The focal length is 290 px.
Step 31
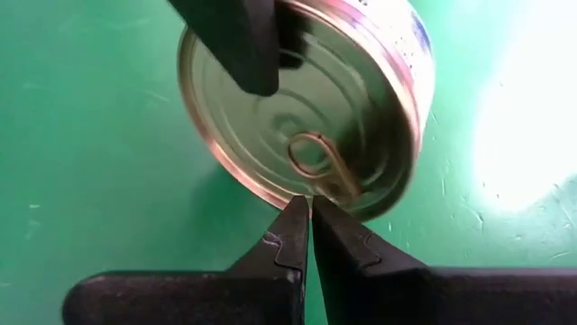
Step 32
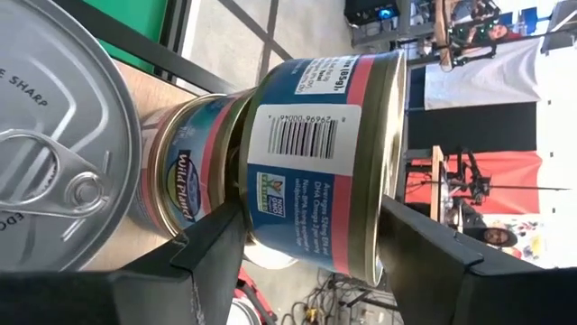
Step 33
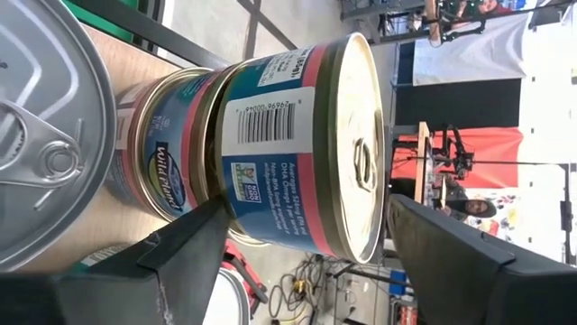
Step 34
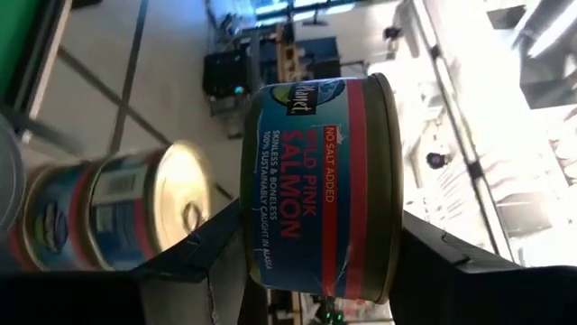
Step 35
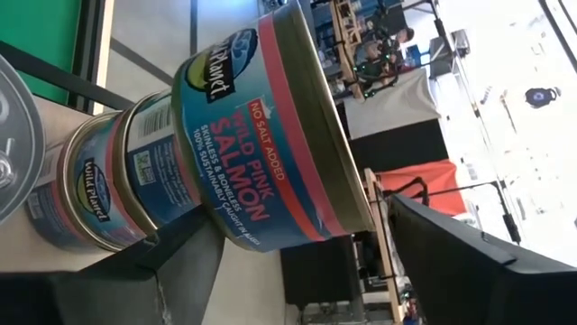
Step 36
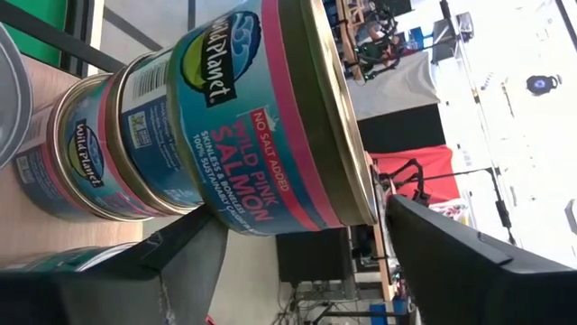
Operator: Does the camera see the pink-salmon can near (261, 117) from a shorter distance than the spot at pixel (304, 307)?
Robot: yep
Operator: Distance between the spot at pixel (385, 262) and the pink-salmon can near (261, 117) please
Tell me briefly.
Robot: Approximately 254.3 cm.
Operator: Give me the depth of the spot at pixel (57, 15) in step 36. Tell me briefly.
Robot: About 32.9 cm.
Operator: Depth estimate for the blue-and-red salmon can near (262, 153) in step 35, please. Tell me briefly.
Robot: It's about 9.0 cm away.
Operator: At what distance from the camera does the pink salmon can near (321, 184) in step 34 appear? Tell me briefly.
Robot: Maybe 8.0 cm.
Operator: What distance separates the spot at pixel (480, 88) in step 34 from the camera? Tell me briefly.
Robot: 254.7 cm, roughly.
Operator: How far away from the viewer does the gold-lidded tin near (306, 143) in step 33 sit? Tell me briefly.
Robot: Its depth is about 8.6 cm.
